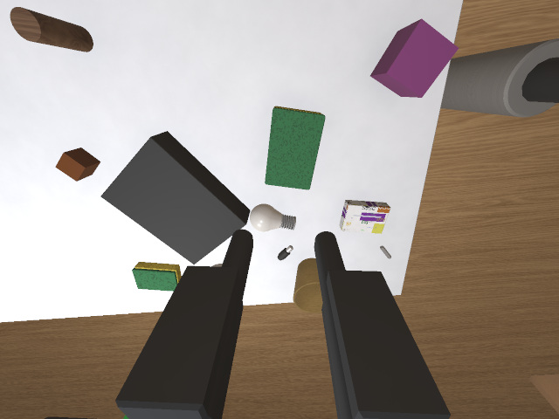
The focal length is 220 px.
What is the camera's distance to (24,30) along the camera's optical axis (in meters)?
0.23

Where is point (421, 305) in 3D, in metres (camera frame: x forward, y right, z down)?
(1.576, 1.028, 0.693)

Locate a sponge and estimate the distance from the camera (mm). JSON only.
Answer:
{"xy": [293, 147], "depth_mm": 312}

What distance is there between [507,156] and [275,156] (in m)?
1.35

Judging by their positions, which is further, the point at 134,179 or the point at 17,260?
the point at 17,260

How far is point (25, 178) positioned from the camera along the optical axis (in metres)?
0.38

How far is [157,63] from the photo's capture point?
29.8 cm

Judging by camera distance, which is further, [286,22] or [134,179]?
[134,179]

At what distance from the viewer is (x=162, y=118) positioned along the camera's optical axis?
33.2 cm

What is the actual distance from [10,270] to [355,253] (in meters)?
0.77

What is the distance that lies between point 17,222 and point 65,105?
11.18 inches

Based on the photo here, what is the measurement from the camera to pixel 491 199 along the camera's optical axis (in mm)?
1166

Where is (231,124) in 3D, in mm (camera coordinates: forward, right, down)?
(335, -75, -131)

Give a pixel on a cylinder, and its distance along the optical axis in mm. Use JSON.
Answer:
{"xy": [50, 30], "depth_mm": 235}

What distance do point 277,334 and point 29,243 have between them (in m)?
1.70

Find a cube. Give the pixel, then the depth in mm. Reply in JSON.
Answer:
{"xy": [414, 59], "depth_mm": 247}

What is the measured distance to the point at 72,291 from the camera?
520 mm

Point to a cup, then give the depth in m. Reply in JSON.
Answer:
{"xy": [309, 292], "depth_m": 0.457}

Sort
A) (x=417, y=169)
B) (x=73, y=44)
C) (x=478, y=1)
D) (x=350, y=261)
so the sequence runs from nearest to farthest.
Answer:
(x=73, y=44)
(x=417, y=169)
(x=350, y=261)
(x=478, y=1)

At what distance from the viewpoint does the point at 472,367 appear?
1970mm

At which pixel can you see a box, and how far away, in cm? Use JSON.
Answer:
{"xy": [176, 198], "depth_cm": 34.1}

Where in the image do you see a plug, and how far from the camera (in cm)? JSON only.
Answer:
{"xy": [285, 252], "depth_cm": 43.6}

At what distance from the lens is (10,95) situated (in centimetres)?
32.0
